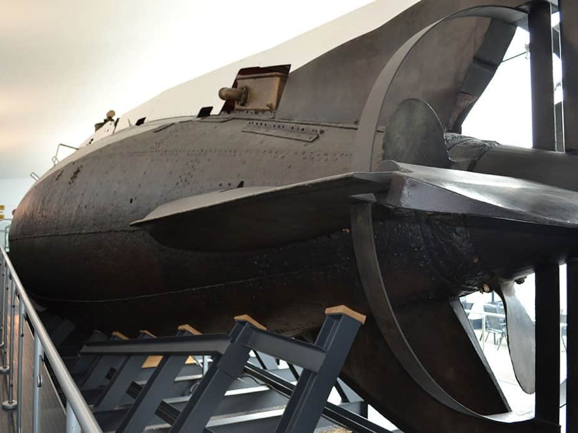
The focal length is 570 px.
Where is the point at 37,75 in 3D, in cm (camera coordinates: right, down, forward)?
(-447, -251, 1026)

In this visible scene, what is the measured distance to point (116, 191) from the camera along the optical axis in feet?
13.6

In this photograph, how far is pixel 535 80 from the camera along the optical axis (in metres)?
2.64

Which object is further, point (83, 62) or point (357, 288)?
point (83, 62)

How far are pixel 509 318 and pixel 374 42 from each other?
5.69 ft

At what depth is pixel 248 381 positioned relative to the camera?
6.51 meters

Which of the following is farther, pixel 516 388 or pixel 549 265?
pixel 516 388

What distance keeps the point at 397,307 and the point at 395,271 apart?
274 millimetres

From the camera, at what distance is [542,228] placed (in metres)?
2.36

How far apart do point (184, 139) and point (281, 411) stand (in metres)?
2.40

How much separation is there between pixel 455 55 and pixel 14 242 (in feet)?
15.2

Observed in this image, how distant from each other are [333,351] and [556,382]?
3.37 ft

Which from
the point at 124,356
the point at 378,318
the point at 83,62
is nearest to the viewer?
the point at 378,318

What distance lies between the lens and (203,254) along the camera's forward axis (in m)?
3.45

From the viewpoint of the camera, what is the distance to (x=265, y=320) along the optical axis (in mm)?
3391

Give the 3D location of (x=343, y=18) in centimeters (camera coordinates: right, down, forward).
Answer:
(42, -153, 439)

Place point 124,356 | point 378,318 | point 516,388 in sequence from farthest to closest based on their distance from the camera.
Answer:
point 516,388, point 124,356, point 378,318

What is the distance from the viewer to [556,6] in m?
2.54

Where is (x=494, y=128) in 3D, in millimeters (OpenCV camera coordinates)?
(2196, -947, 6082)

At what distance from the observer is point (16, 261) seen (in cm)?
560

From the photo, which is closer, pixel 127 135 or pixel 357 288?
pixel 357 288

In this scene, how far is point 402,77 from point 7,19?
694cm

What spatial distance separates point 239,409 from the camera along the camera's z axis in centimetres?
460
